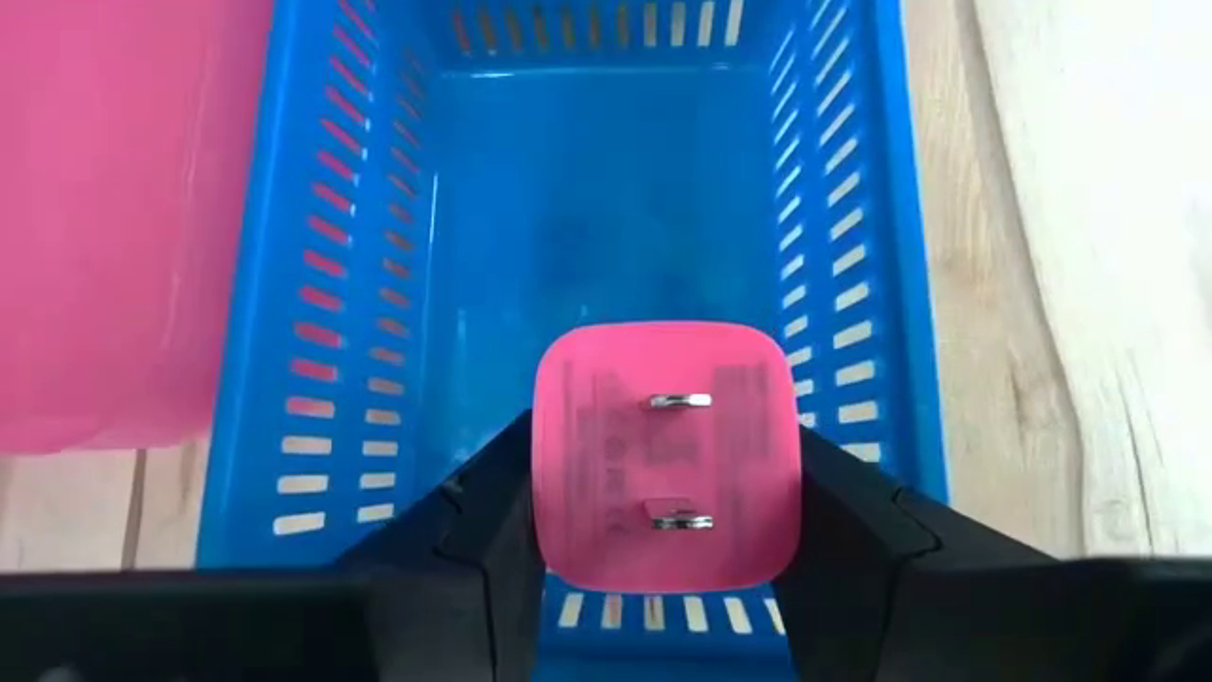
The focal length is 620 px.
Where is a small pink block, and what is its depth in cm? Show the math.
Pixel: (633, 463)
Opposite edges: (666, 323), (666, 592)
Size in pixels = 592 − 323 = 269 px
Actual size ≈ 3.6 cm
Distance from the camera = focal length × actual size ÷ size in pixels = 620 × 3.6 ÷ 269 = 8.3 cm
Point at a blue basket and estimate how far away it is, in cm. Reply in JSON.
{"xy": [550, 167], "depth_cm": 16.5}
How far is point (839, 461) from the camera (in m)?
0.085
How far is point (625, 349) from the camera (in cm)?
8.7
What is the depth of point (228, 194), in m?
0.171
